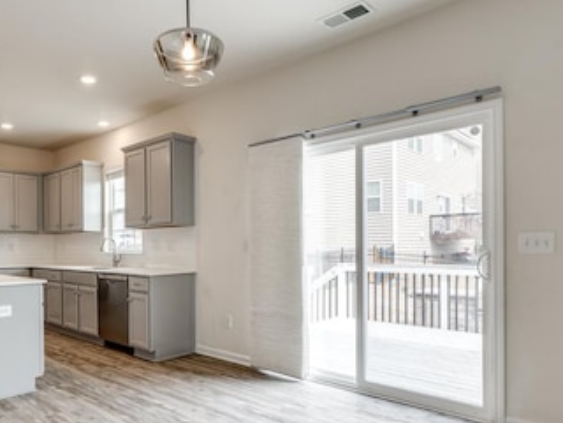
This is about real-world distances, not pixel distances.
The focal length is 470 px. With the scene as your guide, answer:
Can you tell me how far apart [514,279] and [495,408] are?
827 millimetres

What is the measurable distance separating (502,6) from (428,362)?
241 cm

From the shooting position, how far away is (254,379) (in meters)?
4.03

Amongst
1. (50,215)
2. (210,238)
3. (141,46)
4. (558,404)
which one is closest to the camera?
(558,404)

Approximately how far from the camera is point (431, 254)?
3493 millimetres

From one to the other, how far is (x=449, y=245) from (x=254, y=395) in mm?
1808

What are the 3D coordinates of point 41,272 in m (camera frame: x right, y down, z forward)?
(-3.52, 0.89, 6.39)

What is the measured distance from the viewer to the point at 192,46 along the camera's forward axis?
2.19 m

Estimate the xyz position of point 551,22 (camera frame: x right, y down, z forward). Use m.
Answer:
(1.52, -1.08, 3.11)

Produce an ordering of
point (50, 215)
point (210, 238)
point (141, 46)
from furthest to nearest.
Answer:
point (50, 215) → point (210, 238) → point (141, 46)

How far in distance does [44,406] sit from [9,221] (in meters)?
4.27

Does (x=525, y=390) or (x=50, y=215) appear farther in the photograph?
(x=50, y=215)

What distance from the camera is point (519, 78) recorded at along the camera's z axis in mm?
3197

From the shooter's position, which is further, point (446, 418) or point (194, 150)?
point (194, 150)

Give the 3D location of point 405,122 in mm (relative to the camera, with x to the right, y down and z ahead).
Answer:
(848, -617, 3626)

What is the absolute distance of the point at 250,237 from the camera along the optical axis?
4496mm

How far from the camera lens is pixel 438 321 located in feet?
11.3

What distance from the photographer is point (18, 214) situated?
6.62 meters

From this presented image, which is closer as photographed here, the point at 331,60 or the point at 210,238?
the point at 331,60

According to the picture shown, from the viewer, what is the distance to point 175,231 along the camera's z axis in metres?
5.32

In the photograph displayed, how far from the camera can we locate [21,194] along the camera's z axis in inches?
263

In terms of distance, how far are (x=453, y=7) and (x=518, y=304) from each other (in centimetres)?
198

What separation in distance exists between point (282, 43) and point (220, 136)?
1.27 meters
